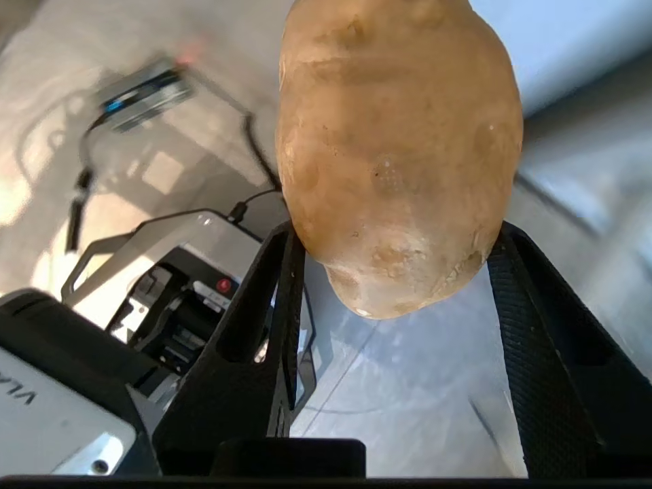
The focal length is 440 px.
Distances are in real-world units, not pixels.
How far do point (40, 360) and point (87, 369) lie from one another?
0.037 metres

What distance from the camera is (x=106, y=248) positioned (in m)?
1.070

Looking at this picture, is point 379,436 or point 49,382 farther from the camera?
point 379,436

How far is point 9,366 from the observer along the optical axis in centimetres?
36.1

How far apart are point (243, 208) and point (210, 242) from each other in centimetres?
28.5

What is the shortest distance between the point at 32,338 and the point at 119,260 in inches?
27.41

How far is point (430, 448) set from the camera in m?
1.277

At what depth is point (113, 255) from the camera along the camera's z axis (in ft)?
3.513

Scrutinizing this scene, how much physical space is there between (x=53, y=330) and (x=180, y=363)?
1.831ft

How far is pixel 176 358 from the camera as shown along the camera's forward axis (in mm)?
967

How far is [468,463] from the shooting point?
1272mm

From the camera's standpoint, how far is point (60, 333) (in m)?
0.432

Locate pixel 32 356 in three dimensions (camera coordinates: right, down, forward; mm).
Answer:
(-241, 93, 377)

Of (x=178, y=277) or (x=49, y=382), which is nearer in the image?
(x=49, y=382)

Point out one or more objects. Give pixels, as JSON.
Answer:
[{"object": "potato", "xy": [396, 149]}]

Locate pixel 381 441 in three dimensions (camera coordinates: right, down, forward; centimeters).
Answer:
(16.6, 58.8, 129.3)

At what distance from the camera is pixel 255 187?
129.5 centimetres
